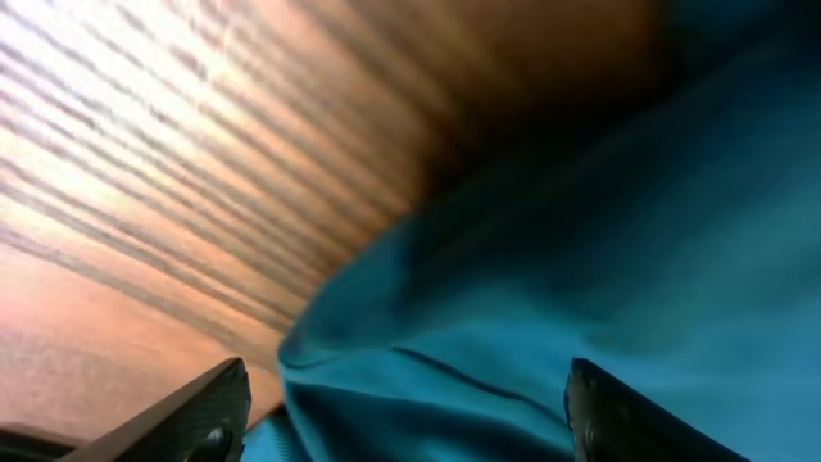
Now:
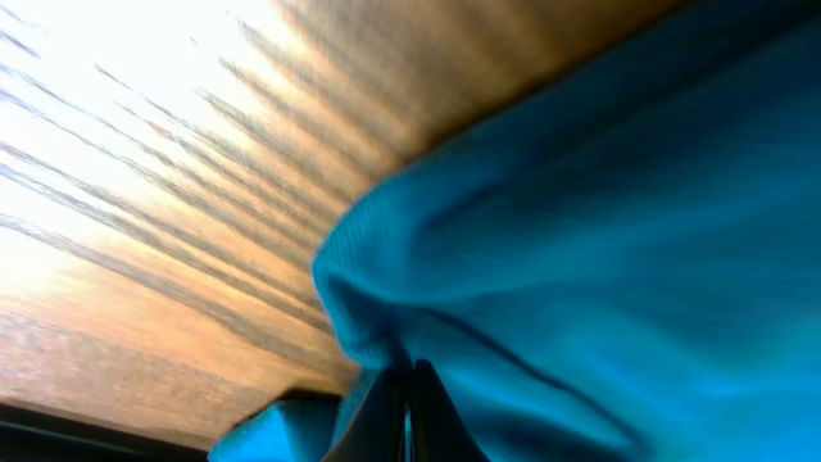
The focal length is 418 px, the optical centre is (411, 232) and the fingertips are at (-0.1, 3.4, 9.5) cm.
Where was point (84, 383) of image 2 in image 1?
[88, 405]
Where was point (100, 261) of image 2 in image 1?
[120, 287]
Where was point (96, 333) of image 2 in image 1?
[107, 354]
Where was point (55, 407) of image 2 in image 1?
[56, 432]
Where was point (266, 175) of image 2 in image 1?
[267, 216]
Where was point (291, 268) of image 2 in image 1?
[284, 291]
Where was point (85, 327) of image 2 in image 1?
[97, 350]
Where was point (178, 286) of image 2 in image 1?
[187, 309]
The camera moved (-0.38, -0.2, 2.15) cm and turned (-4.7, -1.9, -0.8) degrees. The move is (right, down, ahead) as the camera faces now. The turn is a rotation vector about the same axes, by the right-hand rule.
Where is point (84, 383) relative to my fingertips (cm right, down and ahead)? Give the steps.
In image 1: (88, 405)
Lens distortion: small
Corrected for the turn = (88, 405) rotated by (4.7, 1.9, 0.8) degrees = (116, 358)
Parallax in x = 116 - 84 = 32 px
Pixels from centre = 116 - 411 = -295 px
Depth = (focal length * move right - pixels from centre * move ahead) / parallax = (418 * (-0.38) - (-295) * 2.15) / 32 = (-158.84 - (-634.25)) / 32 = 475.41 / 32 = 14.9 cm
Right of the camera: about -11.9 cm
Down from the camera: about 5.4 cm
From the fingertips = (right, down, depth) - fingertips = (-11.9, 5.4, 14.9) - (-0.1, 3.4, 9.5) = (-11.8, 2.0, 5.4) cm
Between the fingers? no
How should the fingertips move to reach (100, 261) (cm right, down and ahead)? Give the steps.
In image 1: (120, 287)
Lens distortion: small
Corrected for the turn = (120, 287) rotated by (4.7, 1.9, 0.8) degrees = (142, 248)
Parallax in x = 142 - 100 = 42 px
Pixels from centre = 142 - 411 = -269 px
Depth = (focal length * move right - pixels from centre * move ahead) / parallax = (418 * (-0.38) - (-269) * 2.15) / 42 = (-158.84 - (-578.35)) / 42 = 419.51 / 42 = 10.0 cm
Right of the camera = (x - centre x) * depth / focal length = (100 - 411) * 10.0 / 418 = -7.4 cm
Down from the camera = (y - centre y) * depth / focal length = (261 - 232) * 10.0 / 418 = 0.7 cm
From the fingertips = (right, down, depth) - fingertips = (-7.4, 0.7, 10.0) - (-0.1, 3.4, 9.5) = (-7.3, -2.7, 0.5) cm
Between the fingers? no
